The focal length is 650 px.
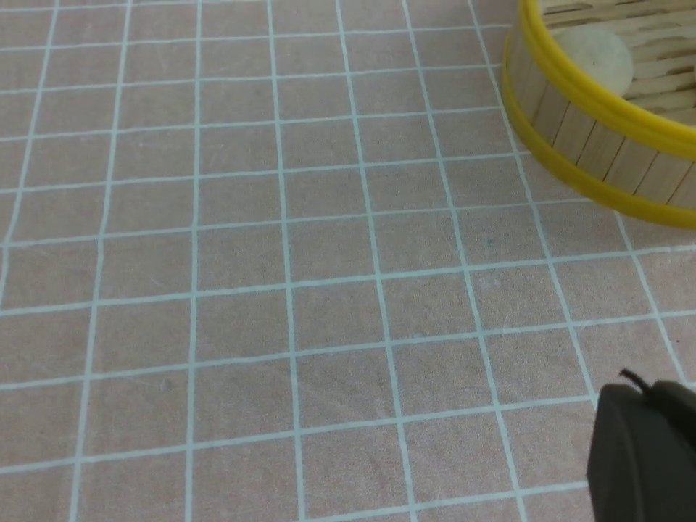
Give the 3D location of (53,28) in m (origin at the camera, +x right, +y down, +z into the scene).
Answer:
(-0.199, -0.157, 0.460)

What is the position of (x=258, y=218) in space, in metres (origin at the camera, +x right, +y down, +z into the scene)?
(-0.050, -0.024, 0.374)

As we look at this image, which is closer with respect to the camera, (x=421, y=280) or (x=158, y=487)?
(x=158, y=487)

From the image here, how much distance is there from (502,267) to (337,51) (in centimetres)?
19.9

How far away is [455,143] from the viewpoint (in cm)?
41.0

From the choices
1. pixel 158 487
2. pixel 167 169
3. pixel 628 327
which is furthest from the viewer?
pixel 167 169

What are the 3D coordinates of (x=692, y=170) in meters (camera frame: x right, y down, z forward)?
(0.182, -0.048, 0.339)

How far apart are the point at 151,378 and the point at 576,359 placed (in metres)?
0.210

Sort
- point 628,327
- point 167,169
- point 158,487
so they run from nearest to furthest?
point 158,487, point 628,327, point 167,169

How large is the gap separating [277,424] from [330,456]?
29 mm

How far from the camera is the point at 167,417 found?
30.8cm

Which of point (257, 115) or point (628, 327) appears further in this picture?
point (257, 115)

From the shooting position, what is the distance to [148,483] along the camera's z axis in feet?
0.958

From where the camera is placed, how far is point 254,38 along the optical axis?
1.507 ft

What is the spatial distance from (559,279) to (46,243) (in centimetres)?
27.7

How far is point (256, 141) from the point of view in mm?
406

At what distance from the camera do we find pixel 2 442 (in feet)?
0.990

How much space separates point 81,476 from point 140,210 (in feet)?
0.484

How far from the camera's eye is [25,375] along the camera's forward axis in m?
0.320

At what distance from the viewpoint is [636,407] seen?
10.2cm

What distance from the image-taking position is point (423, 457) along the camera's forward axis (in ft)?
0.981

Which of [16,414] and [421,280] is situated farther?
[421,280]

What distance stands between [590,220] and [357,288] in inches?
5.74
